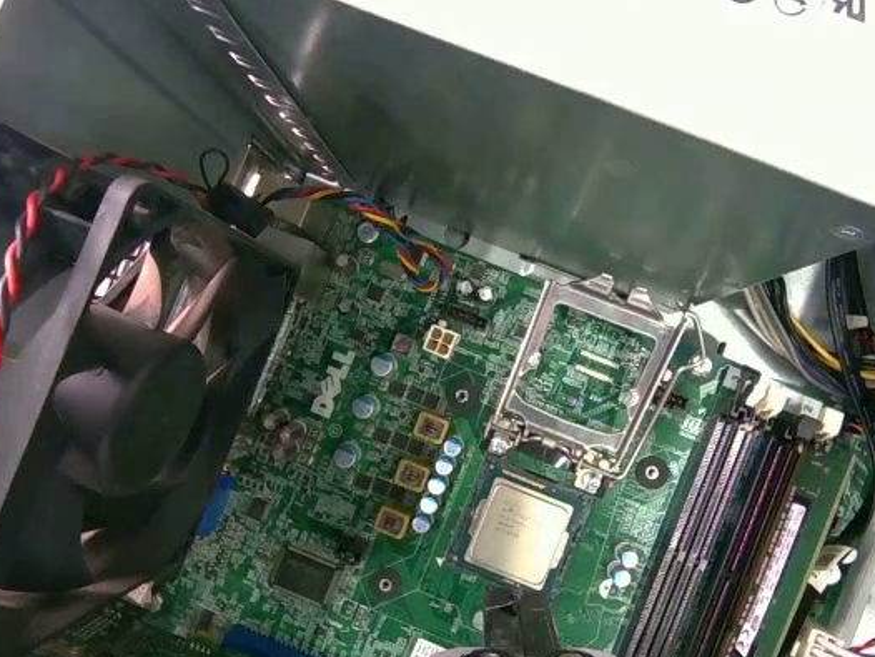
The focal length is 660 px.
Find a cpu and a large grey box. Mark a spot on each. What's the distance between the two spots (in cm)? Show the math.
Cpu: at (518, 531), depth ~ 23.6 cm
Large grey box: at (614, 95), depth ~ 10.4 cm
Difference across the image ~ 10.5 cm
Depth difference = 23.6 - 10.4 = 13.2 cm
Total distance = sqrt(difference across the image**2 + depth difference**2) = sqrt(10.5**2 + 13.2**2) = 16.9 cm
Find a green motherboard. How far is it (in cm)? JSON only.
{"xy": [333, 513], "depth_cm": 24.3}
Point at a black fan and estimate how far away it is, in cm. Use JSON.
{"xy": [100, 396], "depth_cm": 13.1}
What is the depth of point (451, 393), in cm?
24.4
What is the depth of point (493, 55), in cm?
10.5
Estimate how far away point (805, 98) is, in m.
0.103
